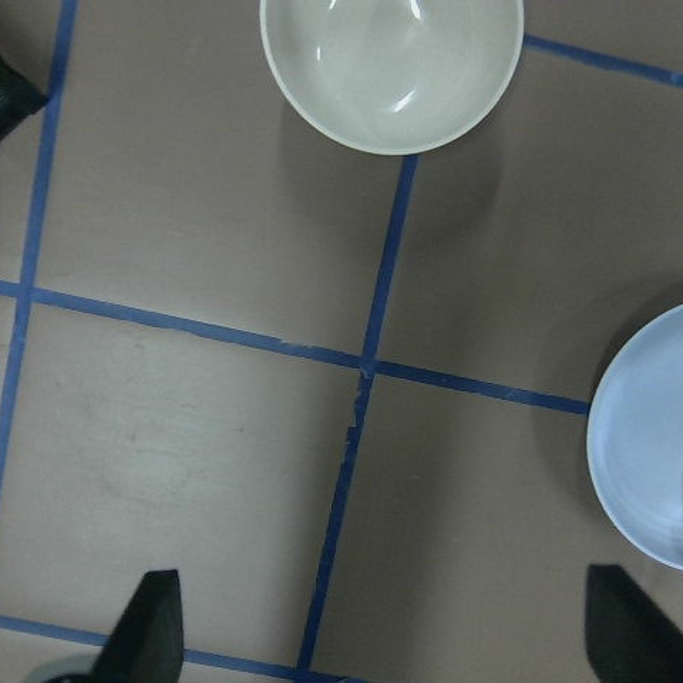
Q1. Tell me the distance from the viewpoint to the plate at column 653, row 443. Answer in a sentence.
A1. It's about 18.9 inches away.

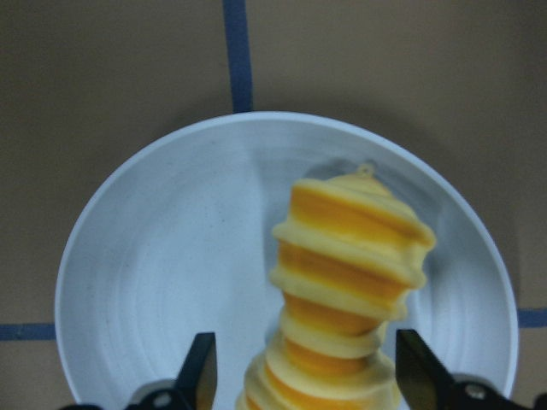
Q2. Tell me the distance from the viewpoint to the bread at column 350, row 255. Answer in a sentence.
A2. It's about 5.5 inches away.

